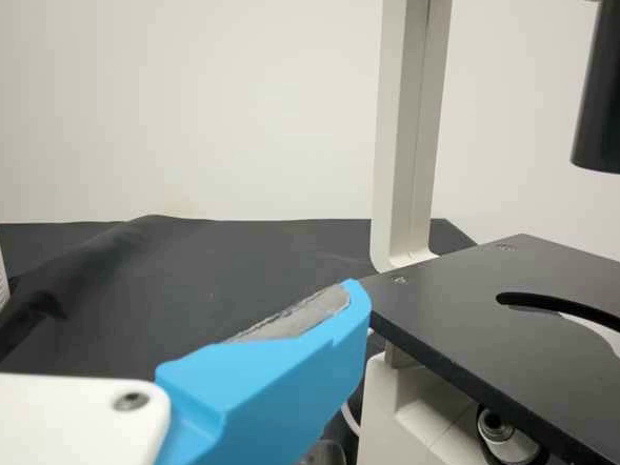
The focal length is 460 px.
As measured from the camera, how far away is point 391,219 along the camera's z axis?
1.174ft

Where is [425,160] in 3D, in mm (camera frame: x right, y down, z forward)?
(89, -55, 355)

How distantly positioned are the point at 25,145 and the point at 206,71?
1.658 feet

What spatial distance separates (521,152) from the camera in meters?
1.105

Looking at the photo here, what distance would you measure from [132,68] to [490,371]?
43.55 inches

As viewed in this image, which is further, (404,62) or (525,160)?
(525,160)

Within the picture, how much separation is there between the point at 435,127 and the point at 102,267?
27.12 inches

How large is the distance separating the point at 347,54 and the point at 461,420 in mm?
915

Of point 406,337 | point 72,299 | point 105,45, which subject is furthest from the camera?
point 105,45

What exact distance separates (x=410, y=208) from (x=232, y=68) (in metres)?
0.842

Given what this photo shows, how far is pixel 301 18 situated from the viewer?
3.390ft

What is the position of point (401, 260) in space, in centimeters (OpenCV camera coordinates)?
(7.4, 2.3, 37.1)

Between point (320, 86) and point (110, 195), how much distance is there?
24.15 inches

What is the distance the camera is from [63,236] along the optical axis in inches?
44.03

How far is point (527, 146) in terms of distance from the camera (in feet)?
3.610

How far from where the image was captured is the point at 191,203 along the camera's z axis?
1.201m

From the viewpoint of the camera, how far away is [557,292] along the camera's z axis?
0.955 ft

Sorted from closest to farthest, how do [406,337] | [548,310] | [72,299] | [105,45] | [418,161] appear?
1. [406,337]
2. [548,310]
3. [418,161]
4. [72,299]
5. [105,45]

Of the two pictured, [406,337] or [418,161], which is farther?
[418,161]

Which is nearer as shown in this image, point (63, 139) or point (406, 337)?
point (406, 337)

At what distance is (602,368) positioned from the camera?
21.3 cm

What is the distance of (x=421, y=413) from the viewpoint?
325 millimetres

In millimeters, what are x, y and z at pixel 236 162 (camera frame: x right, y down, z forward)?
(-187, -178, 1156)
